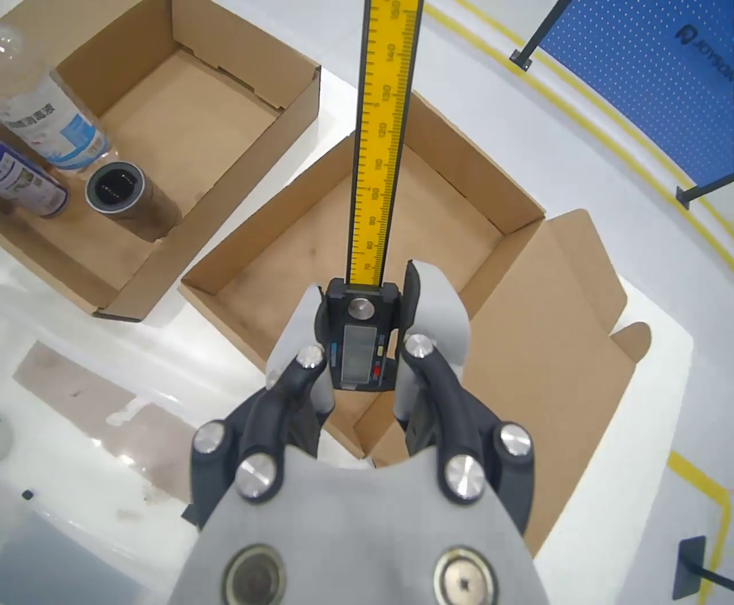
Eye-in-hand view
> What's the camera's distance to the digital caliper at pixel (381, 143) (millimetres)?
88
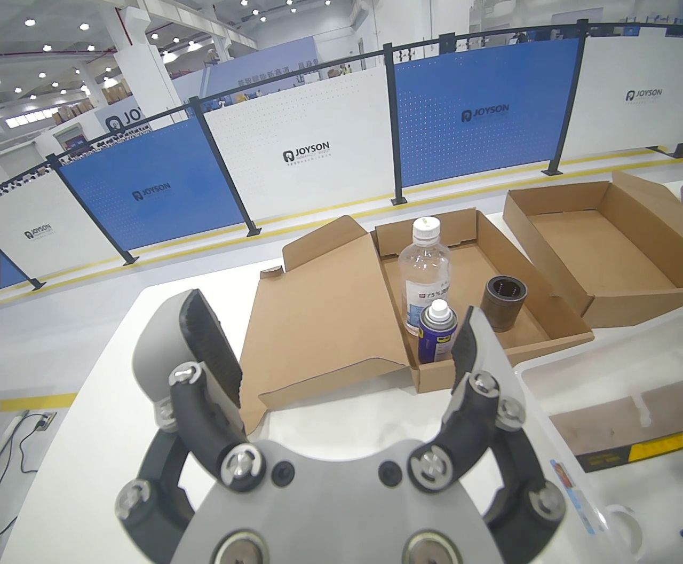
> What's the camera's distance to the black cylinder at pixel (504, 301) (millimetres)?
332
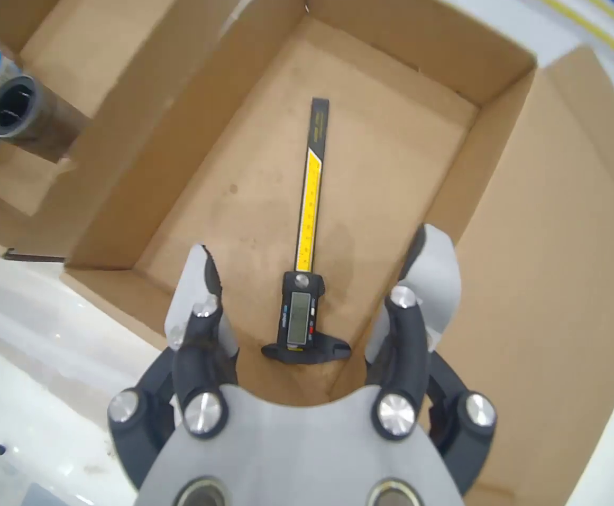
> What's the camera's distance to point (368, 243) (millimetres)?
223
